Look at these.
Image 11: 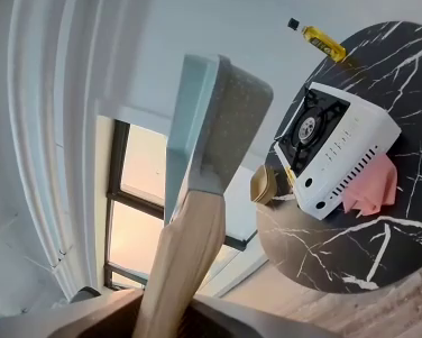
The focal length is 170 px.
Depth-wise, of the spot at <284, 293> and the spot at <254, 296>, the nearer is the spot at <284, 293>.
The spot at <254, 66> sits 102 centimeters from the camera.
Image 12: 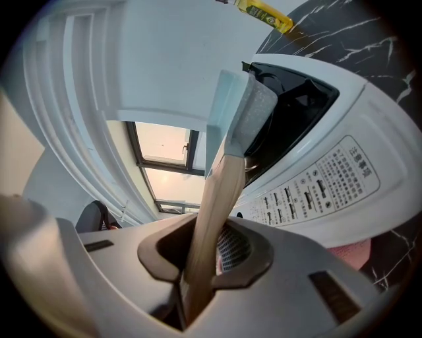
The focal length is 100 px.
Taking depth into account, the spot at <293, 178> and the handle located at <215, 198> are 8 centimeters apart.
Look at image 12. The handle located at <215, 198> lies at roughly 7 centimeters from the camera.
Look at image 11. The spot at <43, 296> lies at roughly 203 centimeters from the camera.
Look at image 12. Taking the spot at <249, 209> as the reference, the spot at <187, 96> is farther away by 55 centimeters.
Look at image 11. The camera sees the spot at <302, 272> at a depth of 36 centimeters.
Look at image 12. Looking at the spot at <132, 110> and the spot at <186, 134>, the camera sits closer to the spot at <132, 110>.
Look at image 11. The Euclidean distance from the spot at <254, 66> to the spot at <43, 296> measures 583 centimeters.
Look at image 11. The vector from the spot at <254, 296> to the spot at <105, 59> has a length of 235 centimeters.
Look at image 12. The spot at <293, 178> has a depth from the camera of 8 centimeters.
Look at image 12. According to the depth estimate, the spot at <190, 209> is 328 centimeters from the camera.
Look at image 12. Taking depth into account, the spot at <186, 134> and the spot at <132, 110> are 70 centimeters apart.
